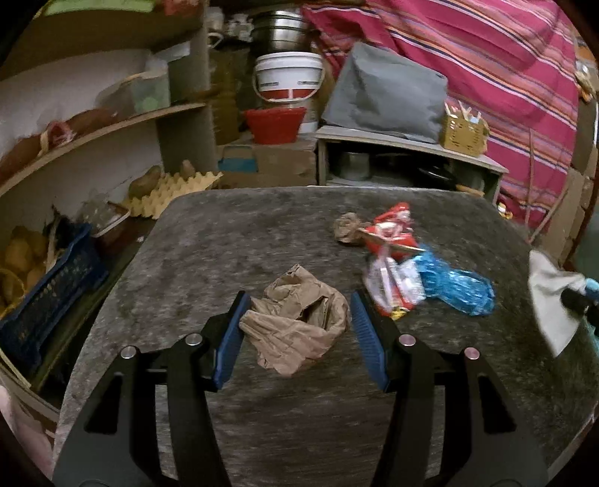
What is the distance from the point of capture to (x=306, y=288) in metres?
0.119

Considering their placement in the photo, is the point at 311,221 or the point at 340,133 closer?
the point at 311,221

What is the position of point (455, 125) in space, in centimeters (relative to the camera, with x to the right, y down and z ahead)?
(55.9, -40.8, 62.0)

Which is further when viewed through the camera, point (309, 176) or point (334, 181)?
point (334, 181)

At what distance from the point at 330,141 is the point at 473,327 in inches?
28.17

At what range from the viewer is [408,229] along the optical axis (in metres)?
0.243

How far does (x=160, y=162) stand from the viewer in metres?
0.761

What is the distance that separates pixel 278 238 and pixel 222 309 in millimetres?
135

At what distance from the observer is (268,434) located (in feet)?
0.414

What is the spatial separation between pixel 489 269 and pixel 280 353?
327 mm

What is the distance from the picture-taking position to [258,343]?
0.095 meters

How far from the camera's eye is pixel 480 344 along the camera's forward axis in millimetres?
167

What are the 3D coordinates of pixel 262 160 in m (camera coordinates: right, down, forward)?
(-0.120, -0.257, 0.719)

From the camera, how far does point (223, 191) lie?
1.436 ft

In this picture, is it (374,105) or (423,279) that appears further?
(374,105)

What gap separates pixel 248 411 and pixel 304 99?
3.253ft

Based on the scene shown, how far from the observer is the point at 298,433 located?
128mm
